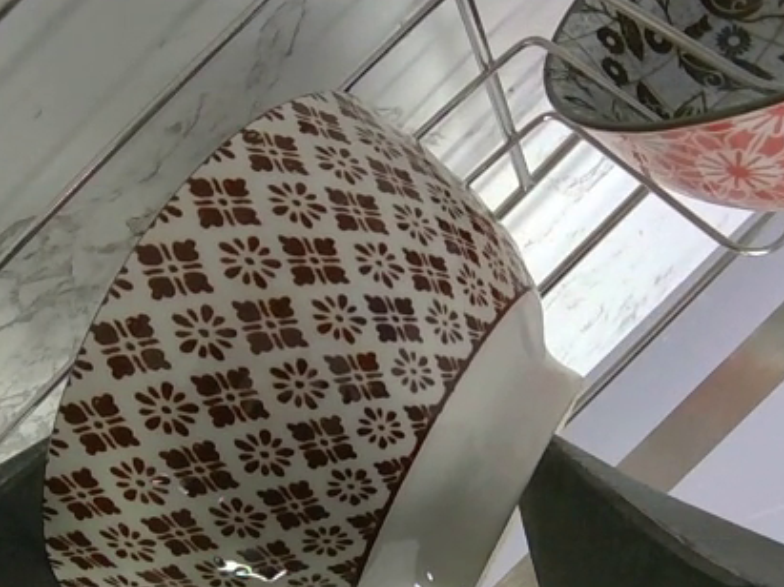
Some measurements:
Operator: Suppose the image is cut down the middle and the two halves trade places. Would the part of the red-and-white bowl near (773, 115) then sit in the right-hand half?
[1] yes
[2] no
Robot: [2]
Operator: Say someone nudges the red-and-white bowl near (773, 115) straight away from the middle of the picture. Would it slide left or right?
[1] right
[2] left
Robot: [1]
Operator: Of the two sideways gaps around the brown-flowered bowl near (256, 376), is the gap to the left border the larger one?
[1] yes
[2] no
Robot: [2]
